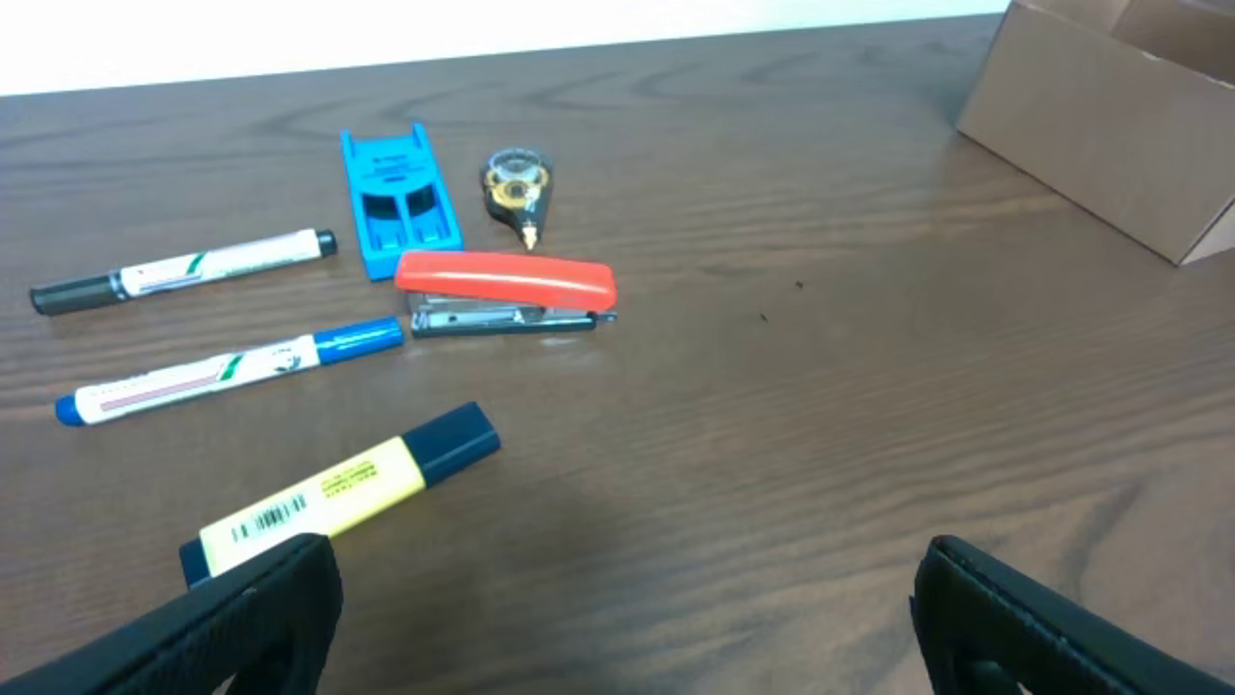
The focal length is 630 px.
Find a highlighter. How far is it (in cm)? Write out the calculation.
Position in the image: (367, 483)
Edges: (324, 472), (350, 526)
Size in pixels = √((350 - 324)² + (526 - 472)²) = 60 px
Actual size ≈ 2.3 cm
Distance = focal length × actual size / size in pixels = 630 × 2.3 / 60 = 24.1 cm
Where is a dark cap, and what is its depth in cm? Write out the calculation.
Position in the image: (452, 441)
Edges: (416, 461), (490, 423)
Size in pixels = √((490 - 416)² + (461 - 423)²) = 83 px
Actual size ≈ 3.2 cm
Distance = focal length × actual size / size in pixels = 630 × 3.2 / 83 = 24.3 cm
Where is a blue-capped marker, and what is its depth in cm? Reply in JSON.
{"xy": [105, 402], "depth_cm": 26.1}
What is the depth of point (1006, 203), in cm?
43.2
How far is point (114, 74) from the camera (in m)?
0.486
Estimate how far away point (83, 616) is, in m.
0.211
